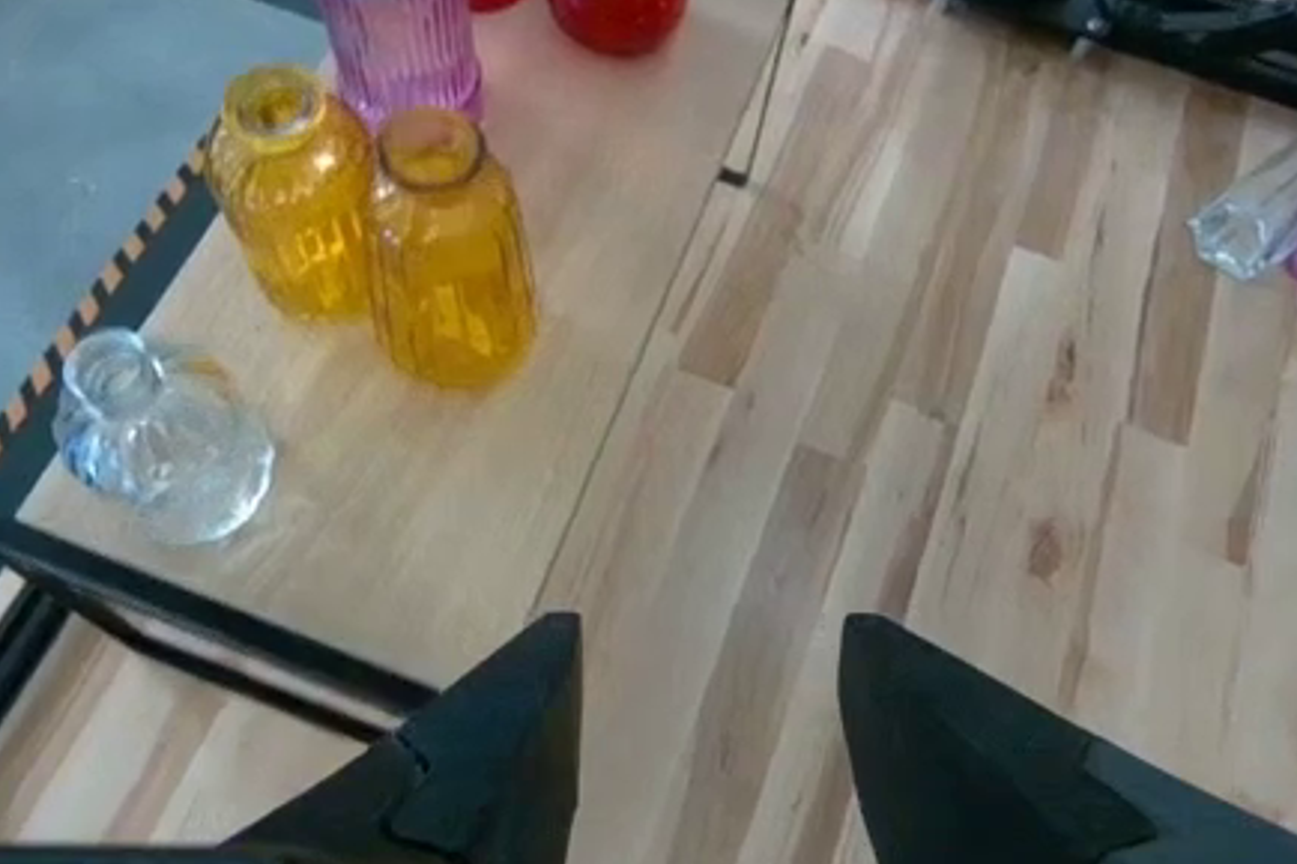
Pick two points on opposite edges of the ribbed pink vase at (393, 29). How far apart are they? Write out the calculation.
Real size ≈ 5.8 cm
Edge pixels: (329, 39), (468, 19)
Size in the image = √((468 - 329)² + (39 - 19)²) = 140 px
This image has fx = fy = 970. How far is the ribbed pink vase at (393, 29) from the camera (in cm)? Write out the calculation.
Depth = focal length · real size / size in the image = 970 · 5.8 / 140 = 40.2 cm
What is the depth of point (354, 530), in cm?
37.3
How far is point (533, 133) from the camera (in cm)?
45.3
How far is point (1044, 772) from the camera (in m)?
0.069
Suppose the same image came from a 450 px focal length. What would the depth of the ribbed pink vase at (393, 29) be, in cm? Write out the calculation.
Depth = focal length · real size / size in the image = 450 · 5.8 / 140 = 18.6 cm
